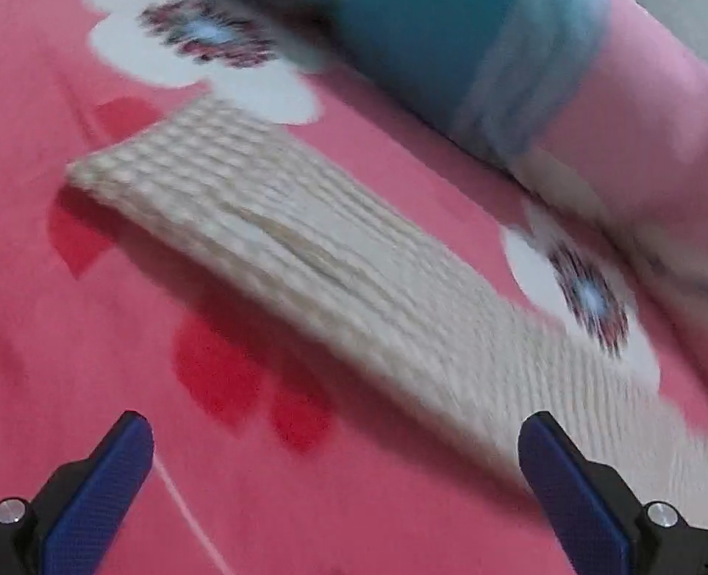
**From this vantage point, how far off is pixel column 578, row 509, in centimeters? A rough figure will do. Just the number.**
8

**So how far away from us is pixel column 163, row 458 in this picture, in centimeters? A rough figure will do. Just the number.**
14

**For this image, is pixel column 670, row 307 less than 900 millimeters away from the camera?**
yep

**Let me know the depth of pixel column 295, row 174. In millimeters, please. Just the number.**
216

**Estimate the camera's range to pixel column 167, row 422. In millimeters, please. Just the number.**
143

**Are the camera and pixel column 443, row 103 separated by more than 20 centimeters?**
yep

